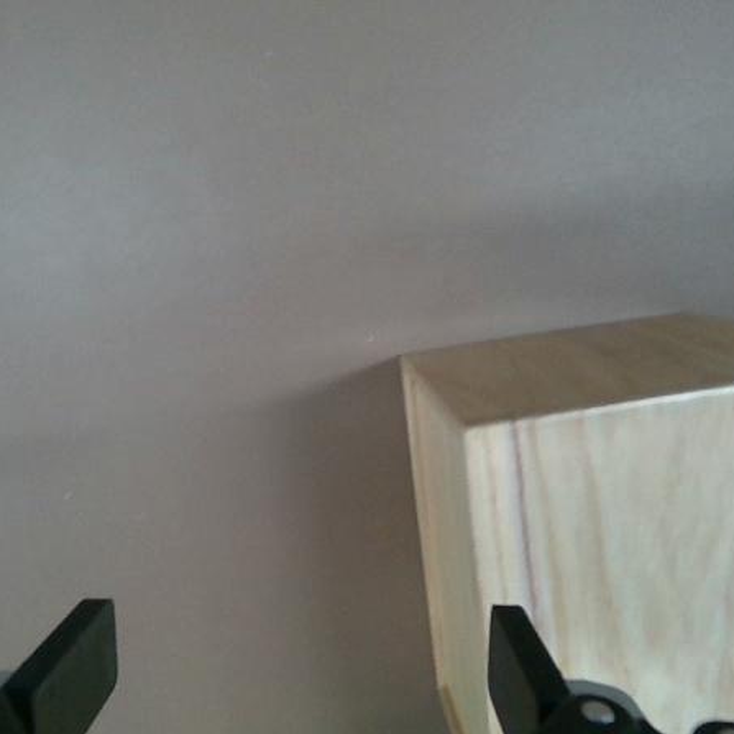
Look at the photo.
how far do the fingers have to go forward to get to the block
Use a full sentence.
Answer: The approach depth from the fingertips to the block is about 203 millimeters.
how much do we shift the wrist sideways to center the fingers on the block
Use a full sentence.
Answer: The off-center distance of the block from the gripper centerline is 185 millimeters to the right.
